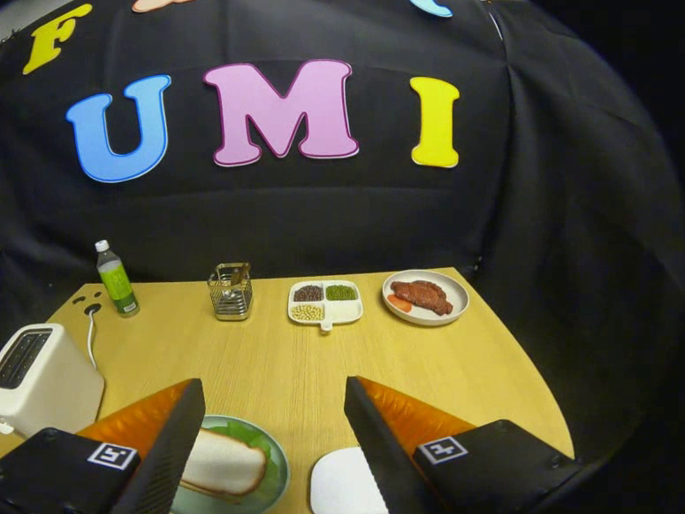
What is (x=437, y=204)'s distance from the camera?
0.771 meters

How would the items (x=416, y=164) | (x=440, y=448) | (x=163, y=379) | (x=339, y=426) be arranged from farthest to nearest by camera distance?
(x=416, y=164), (x=163, y=379), (x=339, y=426), (x=440, y=448)

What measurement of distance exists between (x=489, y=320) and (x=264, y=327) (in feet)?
1.527

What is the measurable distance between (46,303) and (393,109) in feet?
4.340

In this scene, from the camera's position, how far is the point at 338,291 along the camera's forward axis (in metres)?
0.632

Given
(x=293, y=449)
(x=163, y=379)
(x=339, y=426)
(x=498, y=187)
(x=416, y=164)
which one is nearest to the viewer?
(x=293, y=449)

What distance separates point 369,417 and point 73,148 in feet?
2.949

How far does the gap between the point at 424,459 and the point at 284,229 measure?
0.681 meters

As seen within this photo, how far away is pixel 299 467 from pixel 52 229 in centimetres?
96.8

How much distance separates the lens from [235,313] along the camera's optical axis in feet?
1.792

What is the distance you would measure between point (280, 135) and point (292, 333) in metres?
0.492

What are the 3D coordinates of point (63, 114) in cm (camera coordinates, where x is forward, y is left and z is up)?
(40.4, 71.1, 48.1)

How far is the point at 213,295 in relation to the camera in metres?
0.523

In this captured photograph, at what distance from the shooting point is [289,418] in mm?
349

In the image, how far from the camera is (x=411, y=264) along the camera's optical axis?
843 millimetres

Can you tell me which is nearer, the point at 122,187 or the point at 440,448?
the point at 440,448

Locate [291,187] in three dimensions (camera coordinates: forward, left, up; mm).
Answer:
(662, 116, 188)

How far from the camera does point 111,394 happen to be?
0.317m

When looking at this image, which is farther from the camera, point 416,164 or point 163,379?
point 416,164

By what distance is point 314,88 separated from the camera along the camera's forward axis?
55.9cm

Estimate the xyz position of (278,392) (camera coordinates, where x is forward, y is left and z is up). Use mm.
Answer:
(393, 88, -239)

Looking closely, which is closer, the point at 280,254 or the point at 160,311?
the point at 160,311

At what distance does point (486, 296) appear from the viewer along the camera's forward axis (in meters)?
0.960
